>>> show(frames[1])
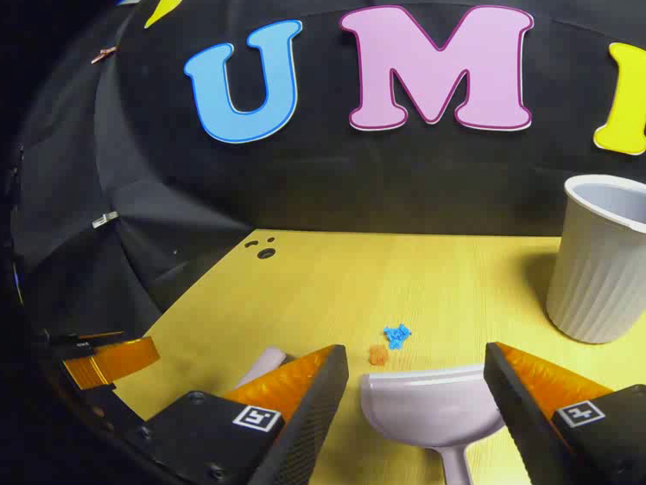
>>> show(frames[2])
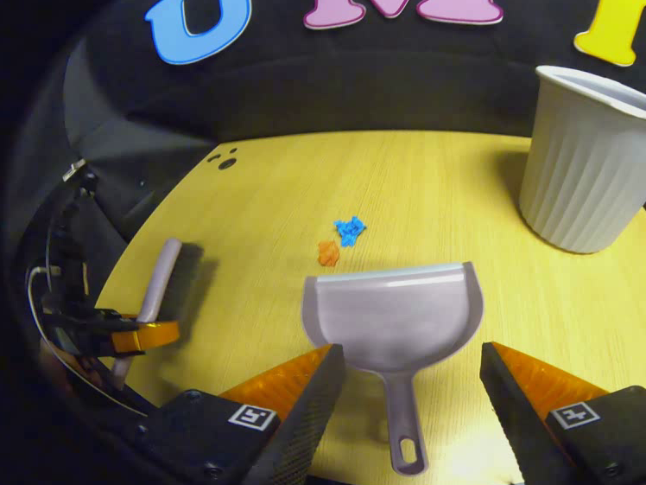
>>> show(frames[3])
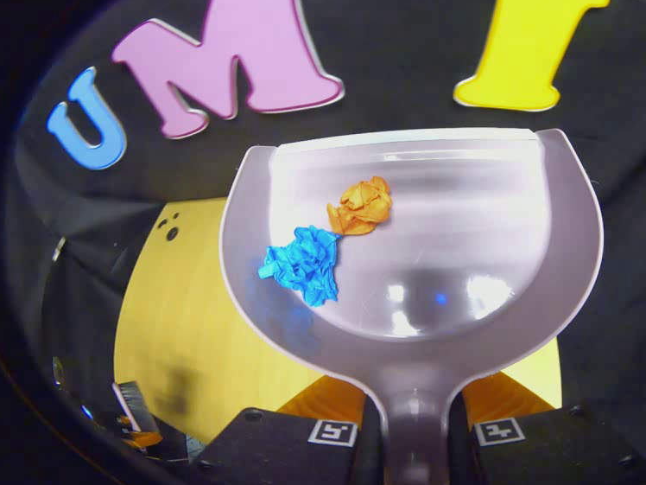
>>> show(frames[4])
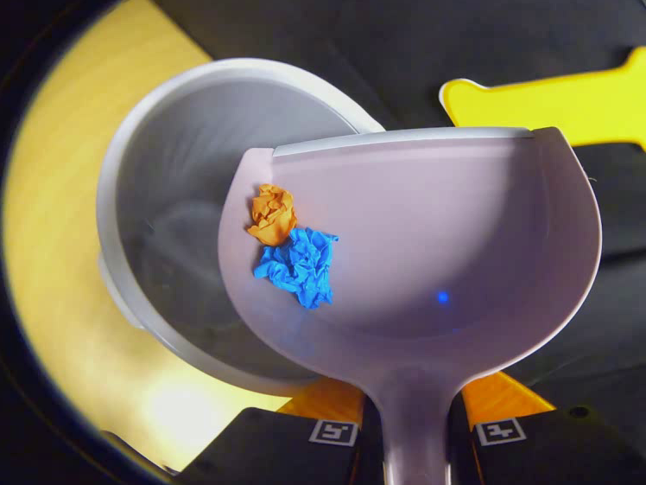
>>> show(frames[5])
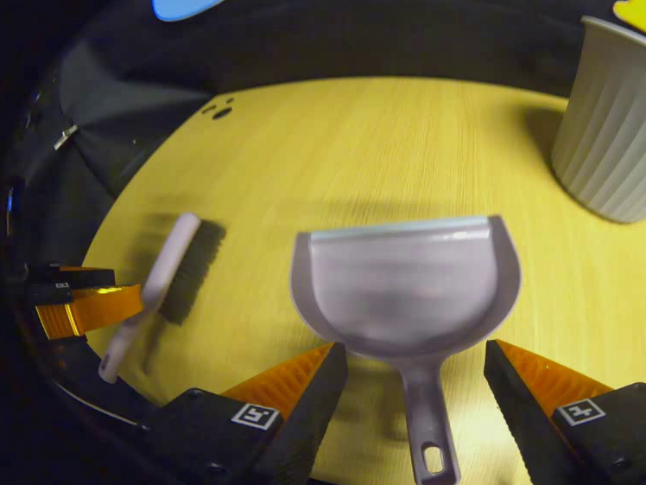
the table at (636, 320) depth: 0.122 meters
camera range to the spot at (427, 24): 0.290 meters
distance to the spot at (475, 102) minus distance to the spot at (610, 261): 0.177 meters
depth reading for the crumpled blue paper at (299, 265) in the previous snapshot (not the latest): 0.160 meters
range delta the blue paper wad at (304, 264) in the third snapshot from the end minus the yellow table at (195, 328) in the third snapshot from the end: -0.421 meters
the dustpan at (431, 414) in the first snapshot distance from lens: 0.275 meters
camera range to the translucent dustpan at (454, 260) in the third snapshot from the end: 0.128 meters
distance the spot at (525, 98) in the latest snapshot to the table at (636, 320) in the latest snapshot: 0.440 meters
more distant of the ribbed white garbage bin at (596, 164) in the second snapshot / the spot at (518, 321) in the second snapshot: the spot at (518, 321) in the second snapshot
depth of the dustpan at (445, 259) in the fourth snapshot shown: 0.138 meters
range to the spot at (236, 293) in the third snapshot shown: 0.128 meters
